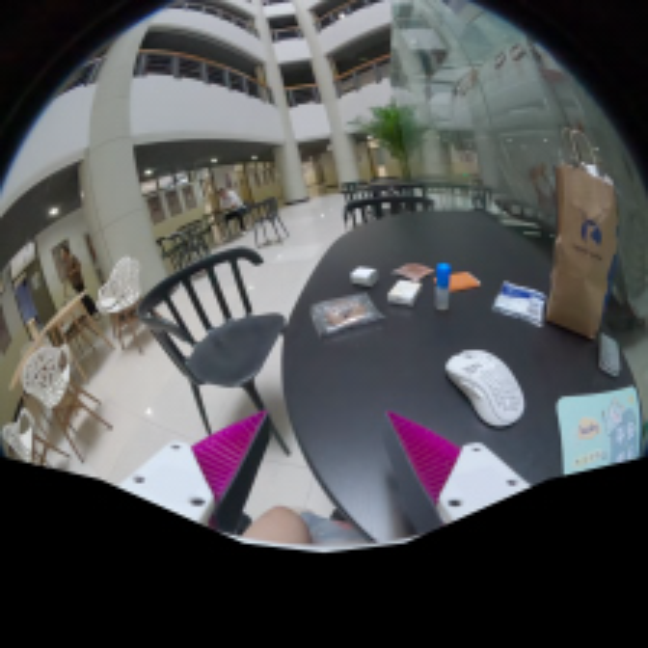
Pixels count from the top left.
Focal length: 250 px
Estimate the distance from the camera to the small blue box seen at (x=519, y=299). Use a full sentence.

From the lens, the small blue box seen at (x=519, y=299) is about 38.0 cm away.

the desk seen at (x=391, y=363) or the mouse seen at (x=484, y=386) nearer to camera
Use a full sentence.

In the comparison between the desk seen at (x=391, y=363) and the mouse seen at (x=484, y=386), the closer to the camera is the mouse.

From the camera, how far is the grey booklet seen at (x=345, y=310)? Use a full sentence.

Relative to the camera, the grey booklet seen at (x=345, y=310) sits at a depth of 44.5 cm.

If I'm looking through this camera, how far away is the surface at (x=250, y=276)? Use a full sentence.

The picture puts the surface at (x=250, y=276) at a depth of 336.5 cm.

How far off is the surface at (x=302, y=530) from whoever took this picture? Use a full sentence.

Along the camera's viewing axis, the surface at (x=302, y=530) is 40.6 cm out.

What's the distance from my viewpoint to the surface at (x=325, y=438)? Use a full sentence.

Relative to the camera, the surface at (x=325, y=438) sits at a depth of 25.6 cm.

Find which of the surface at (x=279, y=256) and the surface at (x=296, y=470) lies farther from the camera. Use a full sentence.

In this photo, of the surface at (x=279, y=256) and the surface at (x=296, y=470), the more distant one is the surface at (x=279, y=256).

